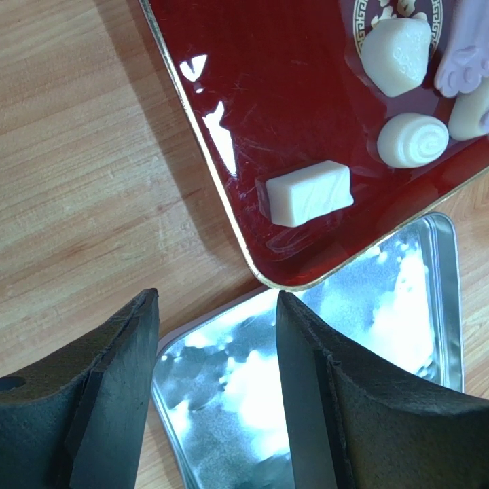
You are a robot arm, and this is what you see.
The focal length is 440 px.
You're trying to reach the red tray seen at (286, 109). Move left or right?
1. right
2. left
1.
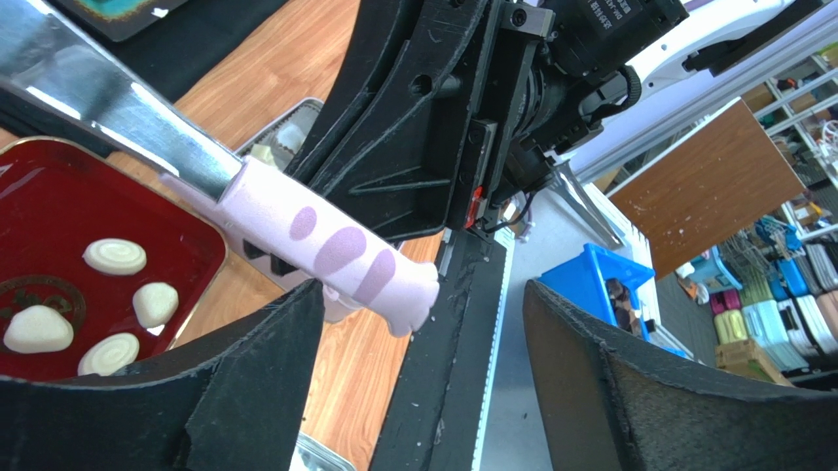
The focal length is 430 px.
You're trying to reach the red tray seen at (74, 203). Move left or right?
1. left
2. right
1.
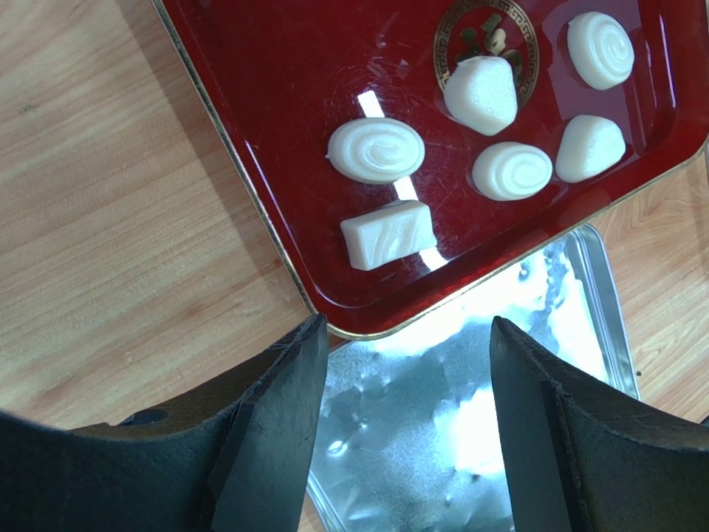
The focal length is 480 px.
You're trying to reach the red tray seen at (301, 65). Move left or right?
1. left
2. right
1.
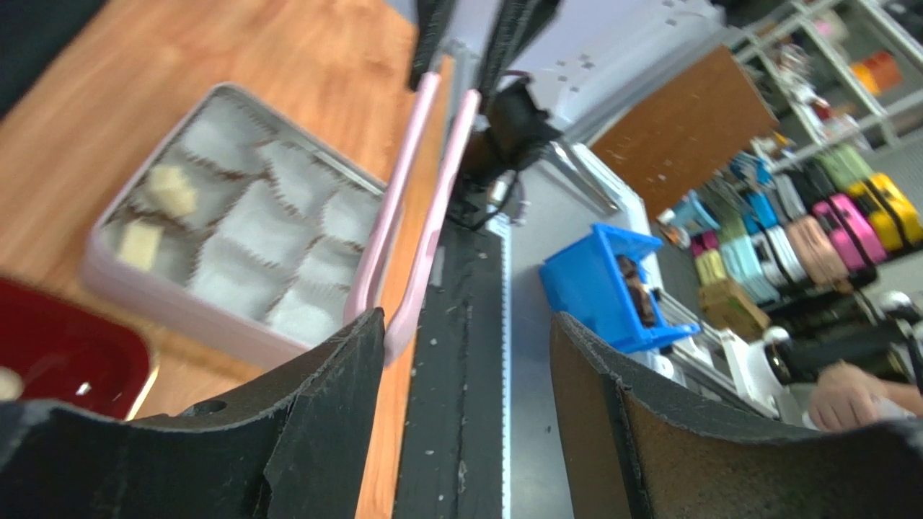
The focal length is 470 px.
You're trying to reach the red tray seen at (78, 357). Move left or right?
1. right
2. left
2.
